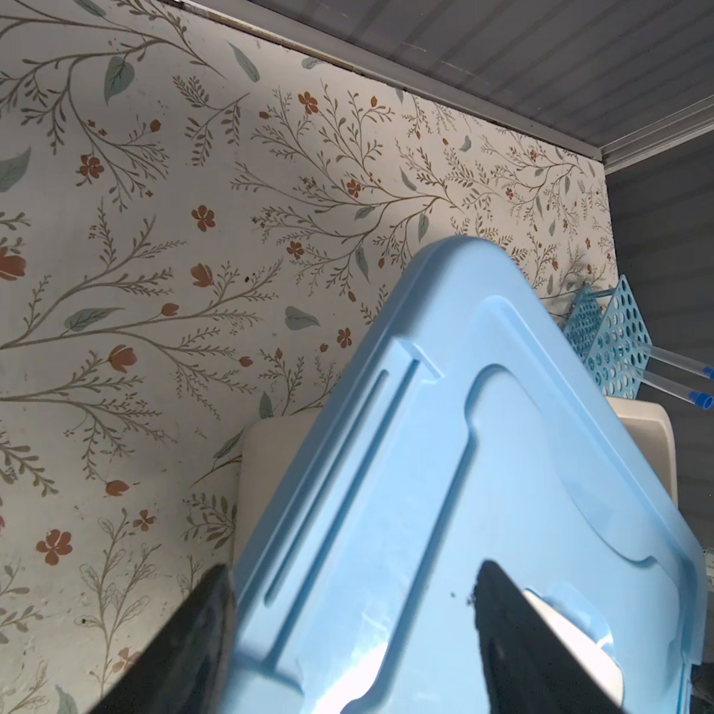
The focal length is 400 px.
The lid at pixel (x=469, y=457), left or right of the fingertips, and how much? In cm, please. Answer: 4.5 cm right.
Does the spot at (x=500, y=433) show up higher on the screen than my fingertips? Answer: Yes.
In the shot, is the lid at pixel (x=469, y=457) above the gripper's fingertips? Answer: Yes.
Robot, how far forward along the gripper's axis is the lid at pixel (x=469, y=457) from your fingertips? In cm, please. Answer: Around 5.7 cm.
